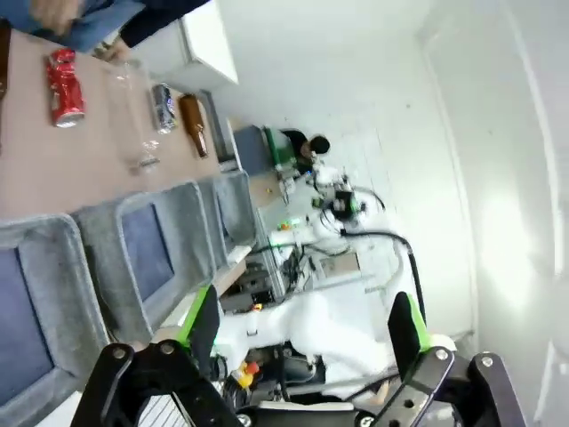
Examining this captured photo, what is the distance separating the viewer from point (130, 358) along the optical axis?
3.71 inches

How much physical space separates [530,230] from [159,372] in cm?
287.4

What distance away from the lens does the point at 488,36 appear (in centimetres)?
189.0

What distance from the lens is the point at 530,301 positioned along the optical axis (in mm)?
2202

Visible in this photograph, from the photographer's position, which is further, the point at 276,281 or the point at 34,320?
the point at 276,281

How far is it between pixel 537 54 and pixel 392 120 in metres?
1.63

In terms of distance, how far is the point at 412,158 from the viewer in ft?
9.96

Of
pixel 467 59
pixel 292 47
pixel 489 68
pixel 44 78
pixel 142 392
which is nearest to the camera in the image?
pixel 142 392

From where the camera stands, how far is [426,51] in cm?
276.7

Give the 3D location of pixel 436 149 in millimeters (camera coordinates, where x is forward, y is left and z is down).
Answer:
(2987, -1537, -703)

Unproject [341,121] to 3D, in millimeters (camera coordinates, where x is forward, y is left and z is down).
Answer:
(3045, -562, -951)

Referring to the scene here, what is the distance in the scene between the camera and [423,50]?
277.3 centimetres

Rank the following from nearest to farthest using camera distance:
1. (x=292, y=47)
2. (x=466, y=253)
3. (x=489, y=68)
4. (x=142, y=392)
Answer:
(x=142, y=392)
(x=489, y=68)
(x=292, y=47)
(x=466, y=253)

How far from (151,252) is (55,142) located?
0.938ft

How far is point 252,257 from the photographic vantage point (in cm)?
203.1

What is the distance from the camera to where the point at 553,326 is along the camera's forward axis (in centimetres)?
188.4

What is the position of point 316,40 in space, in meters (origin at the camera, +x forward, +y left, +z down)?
(2.740, -0.307, -1.686)

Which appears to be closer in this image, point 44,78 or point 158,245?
point 44,78

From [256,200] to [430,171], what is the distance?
1983mm

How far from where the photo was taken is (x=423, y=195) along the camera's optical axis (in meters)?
3.10

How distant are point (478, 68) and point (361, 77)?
3.801 feet

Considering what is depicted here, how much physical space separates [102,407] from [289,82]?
3.24 meters
